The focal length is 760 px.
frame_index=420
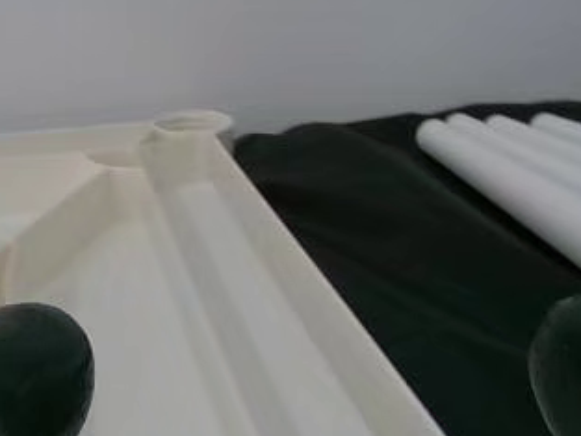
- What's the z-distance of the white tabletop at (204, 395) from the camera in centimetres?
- 26 centimetres.
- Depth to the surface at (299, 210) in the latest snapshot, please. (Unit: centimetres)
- 45 centimetres.
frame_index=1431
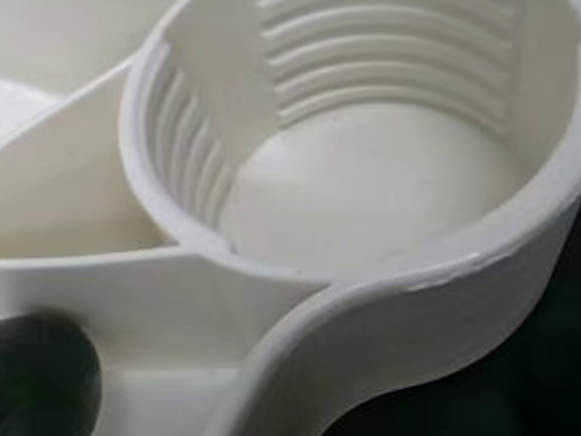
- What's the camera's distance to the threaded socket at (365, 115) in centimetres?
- 13 centimetres.
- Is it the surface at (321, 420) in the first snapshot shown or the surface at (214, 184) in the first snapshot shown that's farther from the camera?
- The surface at (214, 184) in the first snapshot shown.
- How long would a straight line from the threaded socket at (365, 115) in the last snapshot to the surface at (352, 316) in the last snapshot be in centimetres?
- 6 centimetres.
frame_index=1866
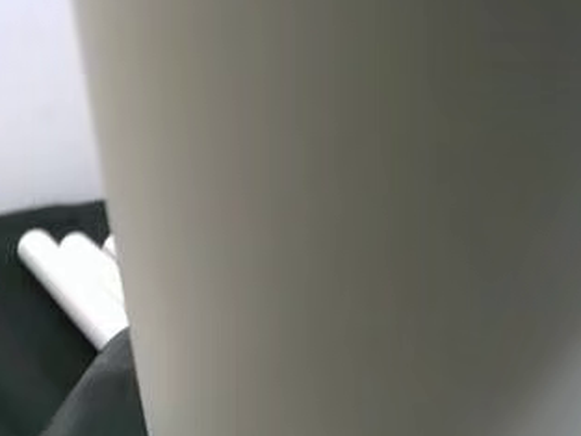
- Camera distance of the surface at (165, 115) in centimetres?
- 5 centimetres.
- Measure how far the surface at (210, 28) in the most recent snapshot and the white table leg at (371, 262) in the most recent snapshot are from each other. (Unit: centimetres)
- 2 centimetres.
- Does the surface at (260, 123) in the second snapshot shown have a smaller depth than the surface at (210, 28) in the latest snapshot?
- No.
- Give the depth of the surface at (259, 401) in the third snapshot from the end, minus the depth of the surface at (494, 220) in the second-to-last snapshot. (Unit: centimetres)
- 17 centimetres.
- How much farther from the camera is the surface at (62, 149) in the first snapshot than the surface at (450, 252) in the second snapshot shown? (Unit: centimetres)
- 38 centimetres.
